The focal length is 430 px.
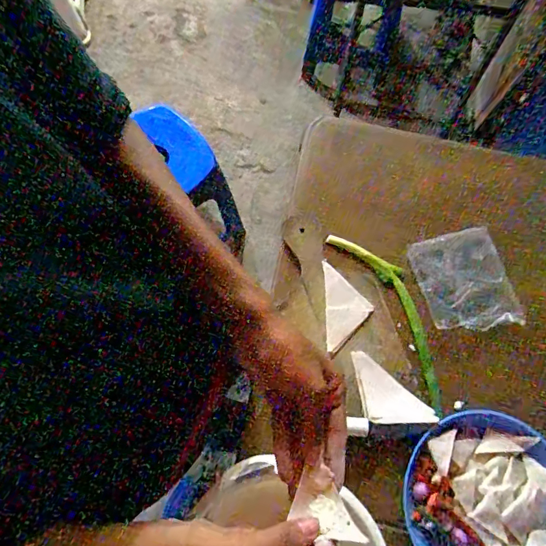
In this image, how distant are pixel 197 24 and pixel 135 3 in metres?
0.286

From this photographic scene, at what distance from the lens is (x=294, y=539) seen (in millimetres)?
302

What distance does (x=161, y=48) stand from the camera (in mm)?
1661

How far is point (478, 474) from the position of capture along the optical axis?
0.564 metres

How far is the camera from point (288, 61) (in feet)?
5.371

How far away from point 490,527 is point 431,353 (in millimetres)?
228

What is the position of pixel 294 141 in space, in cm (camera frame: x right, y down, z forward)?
(7.6, -46.1, 148.7)

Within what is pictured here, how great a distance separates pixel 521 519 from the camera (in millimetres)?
541

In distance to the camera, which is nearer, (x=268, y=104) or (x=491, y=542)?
(x=491, y=542)

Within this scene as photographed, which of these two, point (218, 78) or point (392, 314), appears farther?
point (218, 78)

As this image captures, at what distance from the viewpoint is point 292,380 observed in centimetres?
33.5

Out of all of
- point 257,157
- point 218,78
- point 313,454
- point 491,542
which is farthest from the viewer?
point 218,78

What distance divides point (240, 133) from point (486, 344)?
118.9 centimetres

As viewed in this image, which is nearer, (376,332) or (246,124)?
(376,332)

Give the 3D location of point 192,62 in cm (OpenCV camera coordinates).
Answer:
(-32.0, -84.2, 170.3)

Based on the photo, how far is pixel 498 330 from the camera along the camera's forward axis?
63.8cm

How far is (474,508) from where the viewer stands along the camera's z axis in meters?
0.551

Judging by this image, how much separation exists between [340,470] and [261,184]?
1.249 metres

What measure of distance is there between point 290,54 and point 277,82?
143mm

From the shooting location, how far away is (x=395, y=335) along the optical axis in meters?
0.629

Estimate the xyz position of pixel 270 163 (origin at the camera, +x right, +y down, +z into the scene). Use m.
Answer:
(-0.010, -0.382, 1.479)

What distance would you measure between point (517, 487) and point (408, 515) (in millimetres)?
149

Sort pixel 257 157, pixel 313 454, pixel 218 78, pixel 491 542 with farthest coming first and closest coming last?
pixel 218 78
pixel 257 157
pixel 491 542
pixel 313 454
